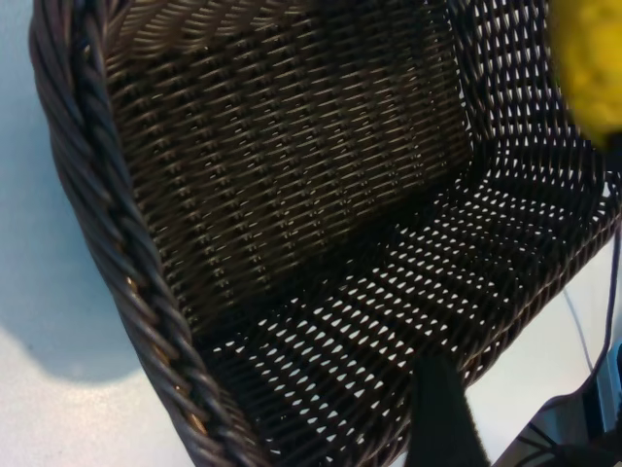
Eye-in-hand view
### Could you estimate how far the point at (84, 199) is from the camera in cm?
9.3 cm

